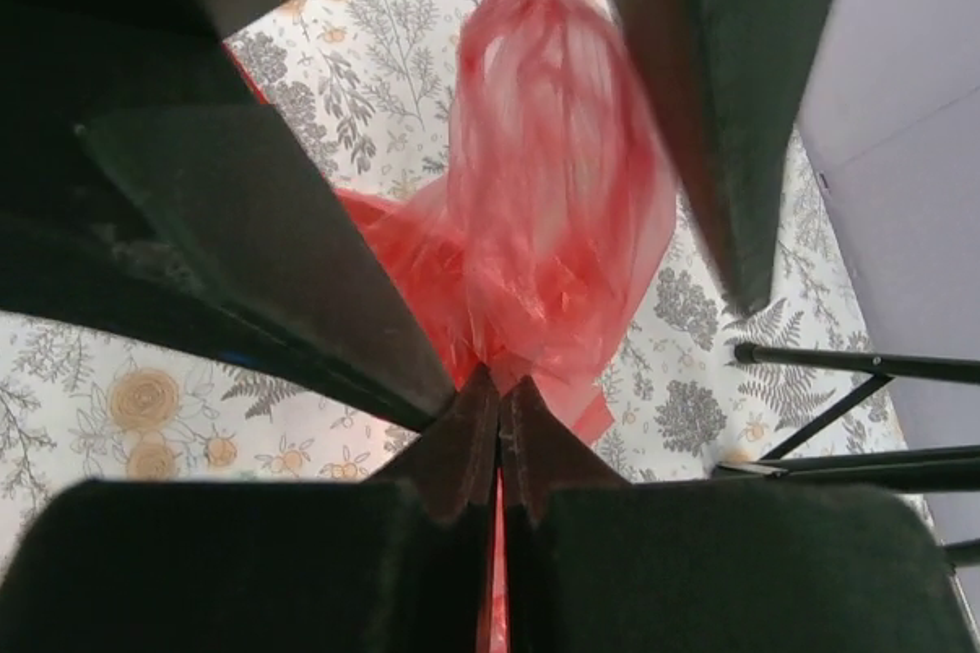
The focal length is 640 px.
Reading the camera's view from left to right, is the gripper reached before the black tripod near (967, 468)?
yes
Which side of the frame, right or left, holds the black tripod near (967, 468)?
right
